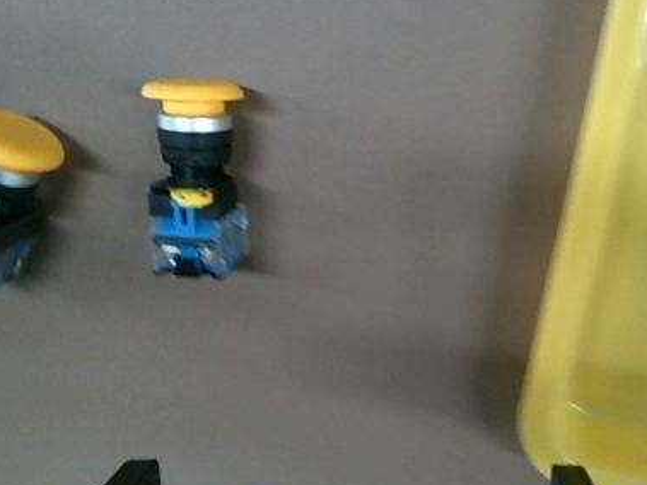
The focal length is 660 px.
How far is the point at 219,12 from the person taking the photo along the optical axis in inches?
11.06

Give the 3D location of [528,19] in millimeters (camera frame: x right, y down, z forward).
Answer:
(81, -89, 254)

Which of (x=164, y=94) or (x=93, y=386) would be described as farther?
(x=93, y=386)

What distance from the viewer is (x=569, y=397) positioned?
0.952 feet

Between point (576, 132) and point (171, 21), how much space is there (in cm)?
17.6

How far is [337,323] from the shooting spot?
0.309m

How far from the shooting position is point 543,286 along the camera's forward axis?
28.2 centimetres

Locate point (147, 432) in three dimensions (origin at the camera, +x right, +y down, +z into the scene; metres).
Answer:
(-0.088, 0.096, 0.347)

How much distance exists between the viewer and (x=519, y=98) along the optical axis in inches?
10.35

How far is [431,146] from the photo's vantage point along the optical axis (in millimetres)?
277

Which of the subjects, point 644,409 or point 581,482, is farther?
point 644,409

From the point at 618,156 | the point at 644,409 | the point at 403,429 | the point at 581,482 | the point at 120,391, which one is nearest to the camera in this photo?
the point at 581,482

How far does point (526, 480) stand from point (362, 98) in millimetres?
197

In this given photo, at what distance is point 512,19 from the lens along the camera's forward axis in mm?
255

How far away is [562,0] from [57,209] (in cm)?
24.2

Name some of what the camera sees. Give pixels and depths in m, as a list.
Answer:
- tray (606, 236): 0.266 m

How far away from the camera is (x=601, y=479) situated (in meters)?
0.273
